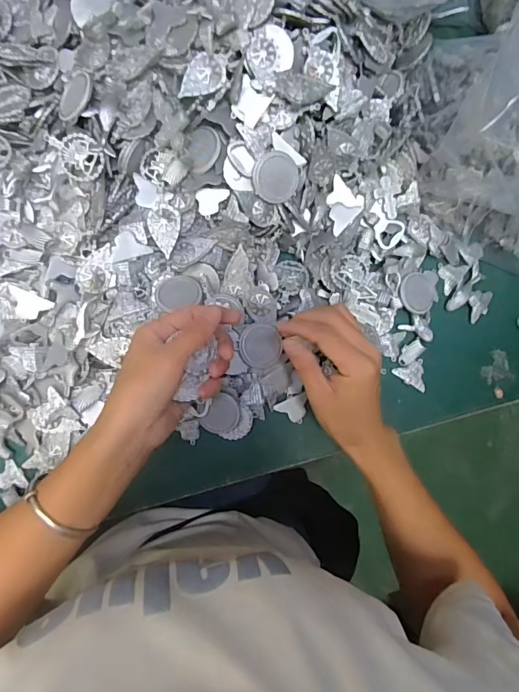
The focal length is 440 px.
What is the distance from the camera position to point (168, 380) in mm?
303

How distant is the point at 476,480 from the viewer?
3.907 ft

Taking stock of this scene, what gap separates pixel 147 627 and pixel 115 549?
24.3 cm

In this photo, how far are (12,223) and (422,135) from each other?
0.37 m

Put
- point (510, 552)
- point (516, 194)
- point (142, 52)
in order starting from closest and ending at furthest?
point (142, 52)
point (516, 194)
point (510, 552)

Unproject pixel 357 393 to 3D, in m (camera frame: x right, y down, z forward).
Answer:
(0.073, 0.036, 0.329)

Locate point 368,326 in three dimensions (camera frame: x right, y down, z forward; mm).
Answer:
(102, -18, 411)

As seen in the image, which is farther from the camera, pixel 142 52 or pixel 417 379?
pixel 417 379

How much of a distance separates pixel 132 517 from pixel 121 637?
277mm

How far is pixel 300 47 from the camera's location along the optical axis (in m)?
0.35

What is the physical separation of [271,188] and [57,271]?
7.59 inches

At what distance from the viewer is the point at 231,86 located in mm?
345

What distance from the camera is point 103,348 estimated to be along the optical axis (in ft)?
1.21

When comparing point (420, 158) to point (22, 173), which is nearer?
point (22, 173)

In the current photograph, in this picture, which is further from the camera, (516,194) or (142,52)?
(516,194)

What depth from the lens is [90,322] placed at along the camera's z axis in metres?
0.37

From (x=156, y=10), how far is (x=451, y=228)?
31.6cm

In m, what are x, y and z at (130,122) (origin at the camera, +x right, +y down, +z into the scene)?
(-0.102, -0.176, 0.344)

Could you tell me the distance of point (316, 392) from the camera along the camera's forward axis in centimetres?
33.7

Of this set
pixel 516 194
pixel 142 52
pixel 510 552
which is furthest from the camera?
pixel 510 552

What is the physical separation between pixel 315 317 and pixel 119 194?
193 mm

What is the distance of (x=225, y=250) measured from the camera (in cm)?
39.7

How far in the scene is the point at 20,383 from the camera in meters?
0.38
